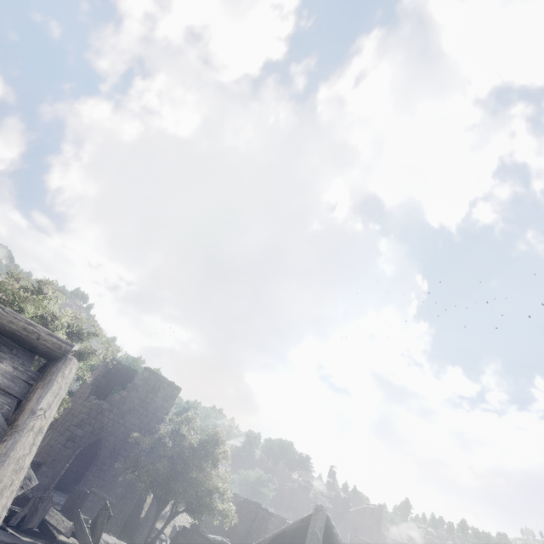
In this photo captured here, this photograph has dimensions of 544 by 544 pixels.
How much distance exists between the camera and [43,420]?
3770 millimetres

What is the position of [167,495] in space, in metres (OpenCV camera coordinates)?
(-6.43, 13.72, 16.66)

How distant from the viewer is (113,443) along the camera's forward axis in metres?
20.8

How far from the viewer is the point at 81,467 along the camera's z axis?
2339cm

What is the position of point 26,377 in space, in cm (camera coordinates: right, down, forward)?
(-398, 172, 441)

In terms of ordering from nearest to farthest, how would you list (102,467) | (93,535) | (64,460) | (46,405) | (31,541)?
(46,405)
(31,541)
(93,535)
(64,460)
(102,467)

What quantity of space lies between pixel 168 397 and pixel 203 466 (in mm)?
9404

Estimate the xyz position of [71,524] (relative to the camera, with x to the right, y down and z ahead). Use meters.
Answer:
(-4.86, 6.13, 6.60)

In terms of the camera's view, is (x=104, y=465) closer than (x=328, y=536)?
No

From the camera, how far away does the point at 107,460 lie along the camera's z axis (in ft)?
66.6

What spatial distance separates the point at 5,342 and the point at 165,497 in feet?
57.1

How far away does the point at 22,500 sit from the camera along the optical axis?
23.0 feet

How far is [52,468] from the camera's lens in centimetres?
1802

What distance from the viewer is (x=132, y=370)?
933 inches

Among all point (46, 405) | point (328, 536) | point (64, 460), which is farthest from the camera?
point (64, 460)

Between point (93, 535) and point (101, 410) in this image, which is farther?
point (101, 410)

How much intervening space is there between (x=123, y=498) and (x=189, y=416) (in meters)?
10.4

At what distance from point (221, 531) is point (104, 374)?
58.1 ft

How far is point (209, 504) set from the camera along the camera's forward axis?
16.6 metres

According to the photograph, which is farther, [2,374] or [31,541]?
[31,541]

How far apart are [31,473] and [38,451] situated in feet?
80.9

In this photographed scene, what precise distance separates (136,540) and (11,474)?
1092 inches

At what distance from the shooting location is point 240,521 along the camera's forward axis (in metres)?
24.2
